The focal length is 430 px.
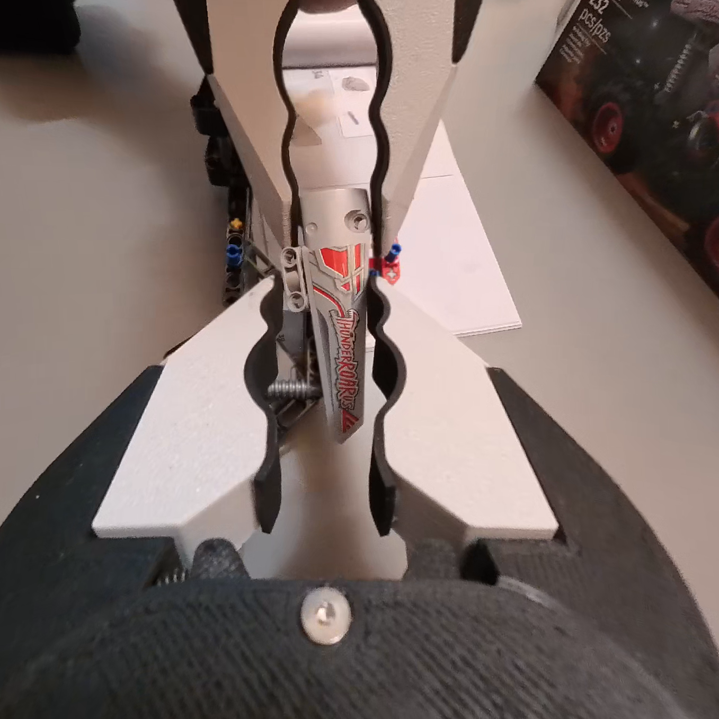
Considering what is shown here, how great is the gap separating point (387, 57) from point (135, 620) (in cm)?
14.2

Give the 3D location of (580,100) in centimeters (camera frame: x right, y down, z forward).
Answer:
(13.9, -16.7, 26.9)

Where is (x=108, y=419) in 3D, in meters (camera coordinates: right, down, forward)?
(-0.047, 0.011, 0.078)

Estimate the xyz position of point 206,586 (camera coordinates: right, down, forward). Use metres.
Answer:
(-0.019, 0.027, 0.054)

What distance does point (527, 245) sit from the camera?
0.243m

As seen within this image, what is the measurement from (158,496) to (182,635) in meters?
0.023

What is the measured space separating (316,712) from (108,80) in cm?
31.5

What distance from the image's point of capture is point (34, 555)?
58 mm

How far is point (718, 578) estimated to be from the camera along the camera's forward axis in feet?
0.658

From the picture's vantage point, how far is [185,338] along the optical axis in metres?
0.193

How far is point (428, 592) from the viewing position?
5.6 cm

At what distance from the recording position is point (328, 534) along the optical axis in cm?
17.8

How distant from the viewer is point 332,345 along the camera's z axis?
0.143m

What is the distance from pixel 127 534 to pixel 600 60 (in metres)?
0.326

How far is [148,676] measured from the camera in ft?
0.153

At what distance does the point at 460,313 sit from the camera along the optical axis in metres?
0.221
